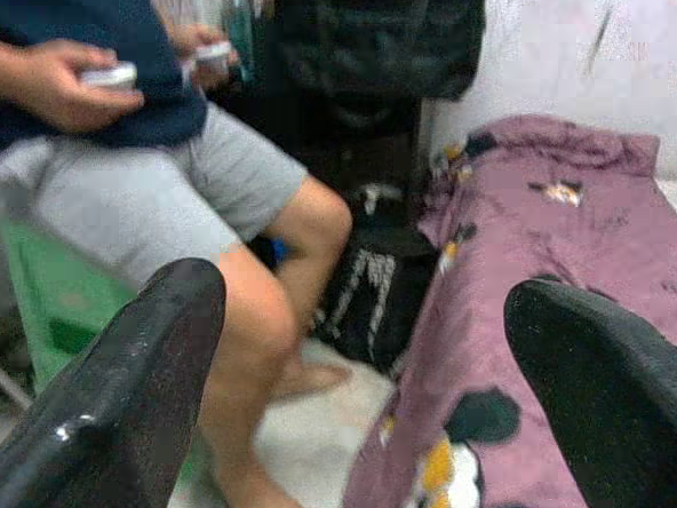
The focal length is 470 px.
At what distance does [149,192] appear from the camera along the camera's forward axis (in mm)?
625

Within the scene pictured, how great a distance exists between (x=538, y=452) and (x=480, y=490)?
0.08m

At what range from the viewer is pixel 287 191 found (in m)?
0.88

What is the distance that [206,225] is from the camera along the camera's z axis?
63.9 cm

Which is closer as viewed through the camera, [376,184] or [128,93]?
[128,93]

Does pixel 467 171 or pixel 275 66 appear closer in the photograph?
pixel 275 66

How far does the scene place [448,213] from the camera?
128.5 centimetres

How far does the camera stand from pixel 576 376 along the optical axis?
7.8cm

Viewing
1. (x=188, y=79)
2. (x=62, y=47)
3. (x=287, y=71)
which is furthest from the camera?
(x=287, y=71)

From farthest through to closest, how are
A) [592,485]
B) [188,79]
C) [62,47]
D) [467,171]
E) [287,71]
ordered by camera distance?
[467,171]
[287,71]
[188,79]
[62,47]
[592,485]

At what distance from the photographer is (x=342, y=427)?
3.450 ft

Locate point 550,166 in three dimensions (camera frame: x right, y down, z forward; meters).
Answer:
(0.574, -0.237, 1.255)

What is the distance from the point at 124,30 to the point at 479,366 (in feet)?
2.19

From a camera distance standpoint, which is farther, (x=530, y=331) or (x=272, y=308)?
(x=272, y=308)

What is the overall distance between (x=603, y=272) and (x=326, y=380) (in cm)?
64.0

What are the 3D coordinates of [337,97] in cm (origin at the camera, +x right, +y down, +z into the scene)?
(-0.2, -34.6, 103.3)

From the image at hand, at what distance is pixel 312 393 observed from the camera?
1097 mm

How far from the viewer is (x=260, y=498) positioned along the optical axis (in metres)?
0.81

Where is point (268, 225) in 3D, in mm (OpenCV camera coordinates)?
(-135, -53, 891)

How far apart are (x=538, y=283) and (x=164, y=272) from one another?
7.5cm

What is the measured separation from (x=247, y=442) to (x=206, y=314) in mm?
724

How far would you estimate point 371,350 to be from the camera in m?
1.18

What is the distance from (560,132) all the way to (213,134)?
3.131 ft
